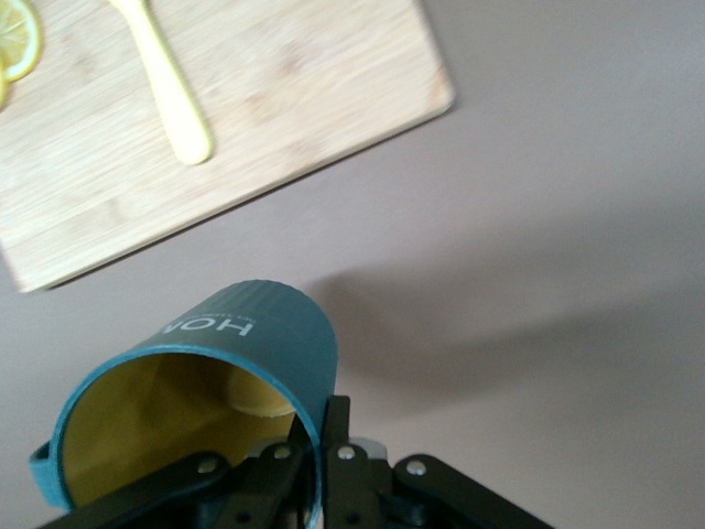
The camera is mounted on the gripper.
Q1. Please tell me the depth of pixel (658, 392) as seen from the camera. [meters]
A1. 0.263 m

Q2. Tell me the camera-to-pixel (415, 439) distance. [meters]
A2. 0.291 m

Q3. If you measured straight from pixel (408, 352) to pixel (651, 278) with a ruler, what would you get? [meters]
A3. 0.156 m

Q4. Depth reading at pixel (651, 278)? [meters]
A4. 0.257 m

